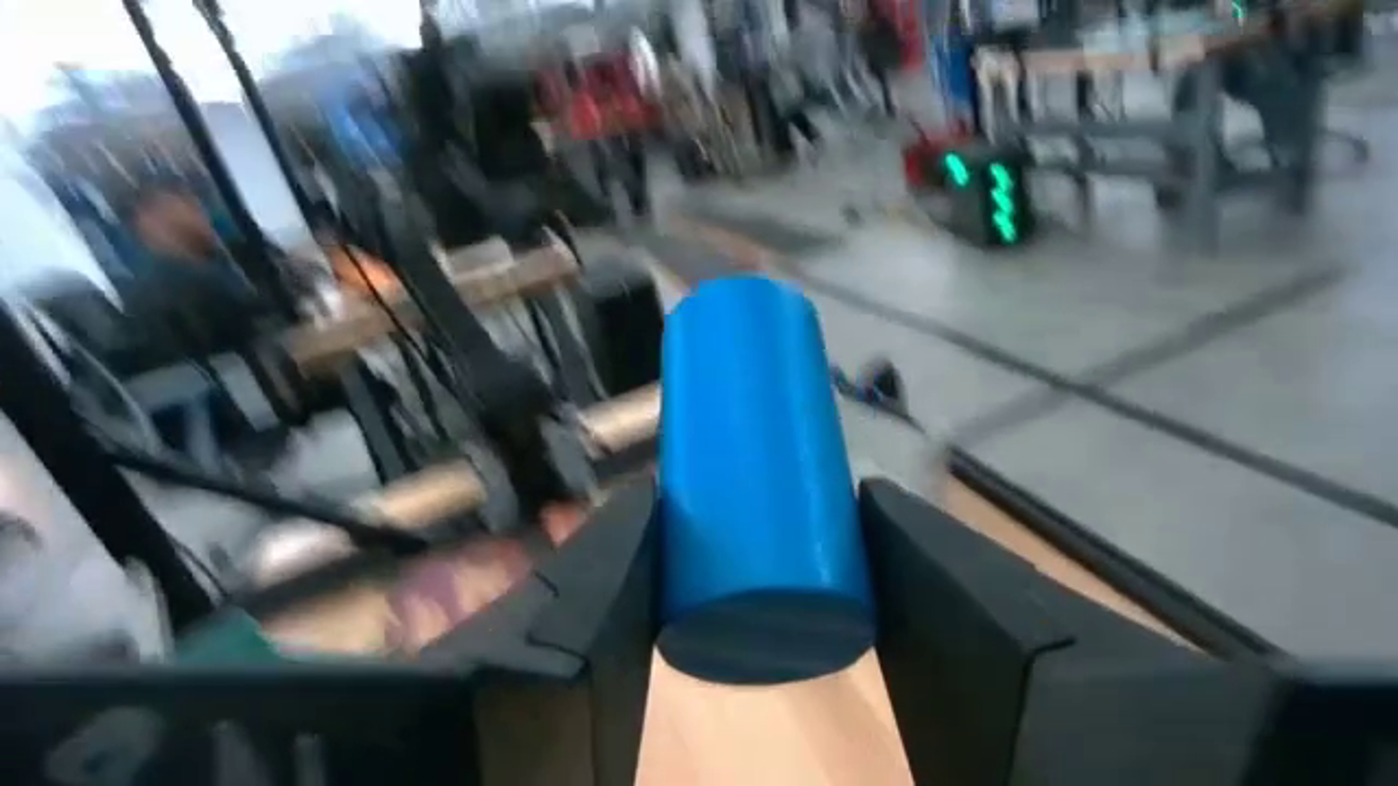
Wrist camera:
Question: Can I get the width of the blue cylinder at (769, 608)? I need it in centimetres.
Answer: 3 centimetres

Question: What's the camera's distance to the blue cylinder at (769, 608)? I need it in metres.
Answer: 0.08 metres

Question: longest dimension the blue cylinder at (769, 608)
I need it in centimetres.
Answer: 6 centimetres

